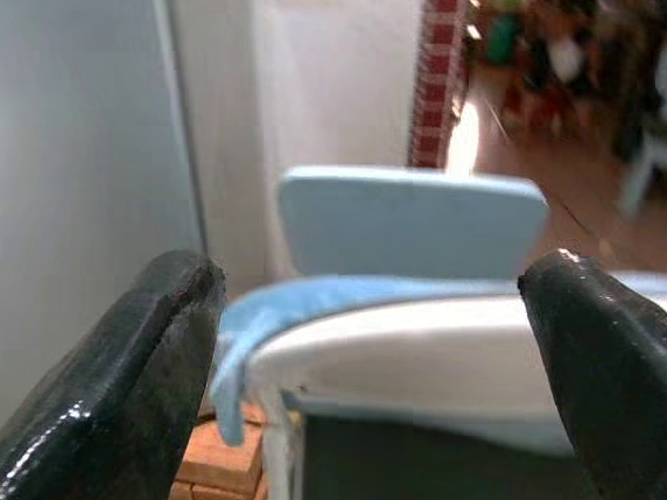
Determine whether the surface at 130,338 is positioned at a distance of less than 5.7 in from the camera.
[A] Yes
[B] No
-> A
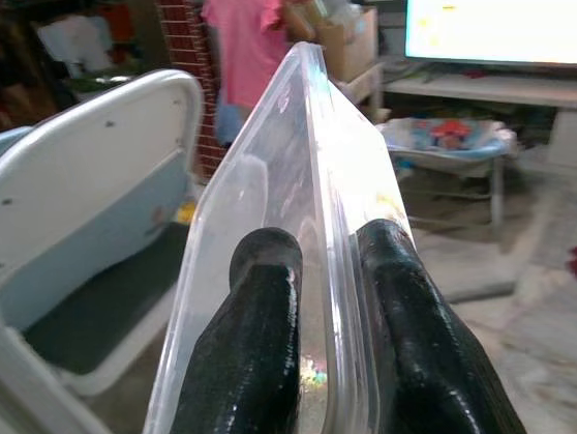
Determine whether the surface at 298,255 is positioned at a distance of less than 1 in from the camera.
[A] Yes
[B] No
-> B
